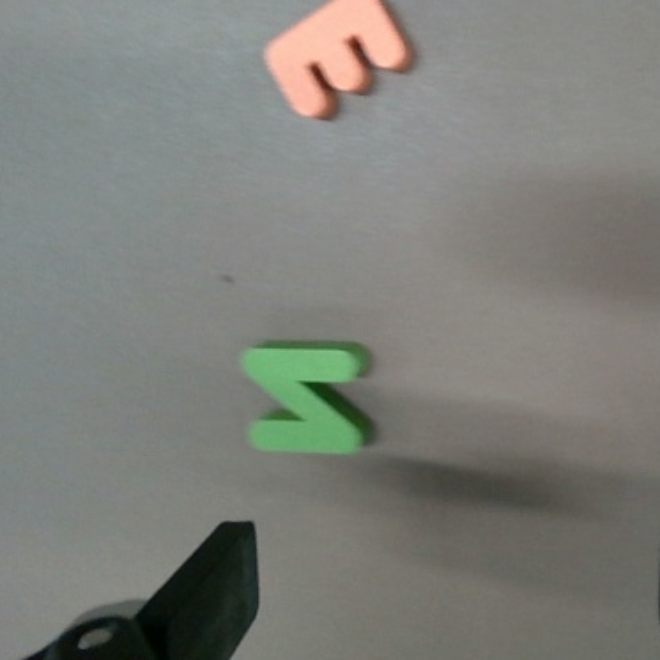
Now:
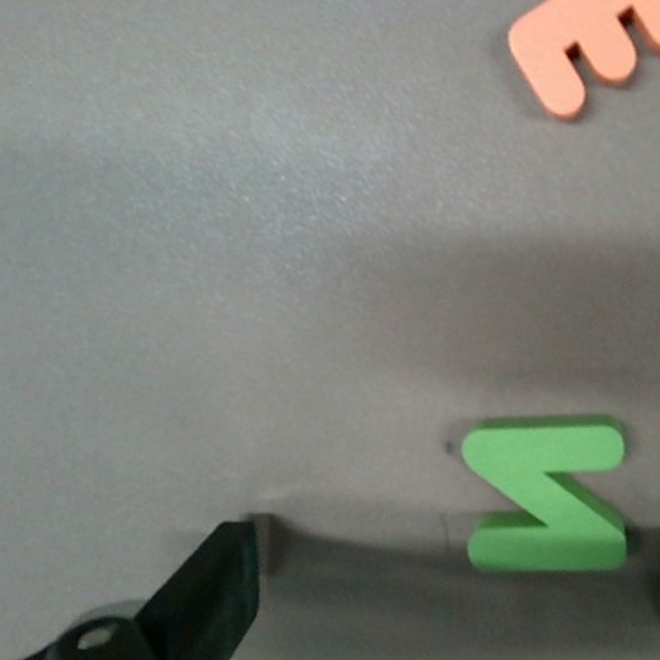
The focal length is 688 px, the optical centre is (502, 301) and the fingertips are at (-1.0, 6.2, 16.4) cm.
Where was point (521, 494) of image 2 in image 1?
[284, 397]
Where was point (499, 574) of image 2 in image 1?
[272, 453]
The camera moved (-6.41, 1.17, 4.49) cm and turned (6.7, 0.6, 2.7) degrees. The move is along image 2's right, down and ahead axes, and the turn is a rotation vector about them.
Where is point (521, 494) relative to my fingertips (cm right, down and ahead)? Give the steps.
In image 1: (284, 397)
Lens distortion: small
Without the rotation = (284, 397) rotated by (-6.7, -0.6, -2.7) degrees = (277, 492)
Shift in x = 277 - 521 = -244 px
Pixels from centre = 277 - 502 = -225 px
Depth = (focal length · move right - pixels from centre · move ahead) / shift = (688 · (-6.41) - (-225) · 4.49) / (-244) = (-4410.08 - (-1010.25)) / (-244) = -3399.83 / (-244) = 13.9 cm
Right of the camera = (x - centre x) · depth / focal length = (521 - 502) · 13.9 / 688 = 0.4 cm
Down from the camera = (y - centre y) · depth / focal length = (494 - 301) · 13.9 / 688 = 3.9 cm
From the fingertips = (right, down, depth) - fingertips = (0.4, 3.9, 13.9) - (-1.0, 6.2, 16.4) = (1.4, -2.3, -2.5) cm
Would the fingertips close on that exact spot? no
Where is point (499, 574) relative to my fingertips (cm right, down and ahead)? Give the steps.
In image 1: (272, 453)
Lens distortion: small
Without the rotation = (272, 453) rotated by (-6.7, -0.6, -2.7) degrees = (265, 552)
Shift in x = 265 - 499 = -234 px
Pixels from centre = 265 - 502 = -237 px
Depth = (focal length · move right - pixels from centre · move ahead) / shift = (688 · (-6.41) - (-237) · 4.49) / (-234) = (-4410.08 - (-1064.13)) / (-234) = -3345.95 / (-234) = 14.3 cm
Right of the camera = (x - centre x) · depth / focal length = (499 - 502) · 14.3 / 688 = -0.1 cm
Down from the camera = (y - centre y) · depth / focal length = (574 - 301) · 14.3 / 688 = 5.7 cm
From the fingertips = (right, down, depth) - fingertips = (-0.1, 5.7, 14.3) - (-1.0, 6.2, 16.4) = (0.9, -0.5, -2.1) cm
Would the fingertips close on that exact spot? yes
